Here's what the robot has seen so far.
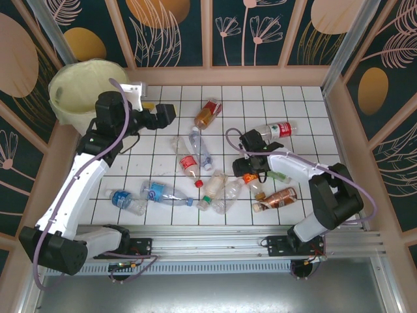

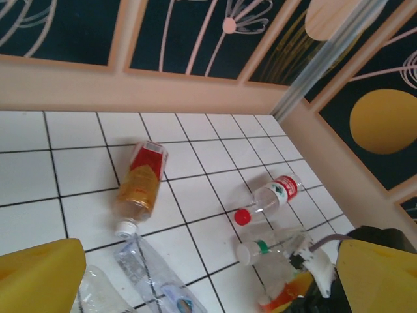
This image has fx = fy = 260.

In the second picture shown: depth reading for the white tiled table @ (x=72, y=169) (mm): 458
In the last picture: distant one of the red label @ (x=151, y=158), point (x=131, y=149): point (x=131, y=149)
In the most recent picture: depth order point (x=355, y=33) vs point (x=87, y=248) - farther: point (x=355, y=33)
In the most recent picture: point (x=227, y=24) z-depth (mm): 551
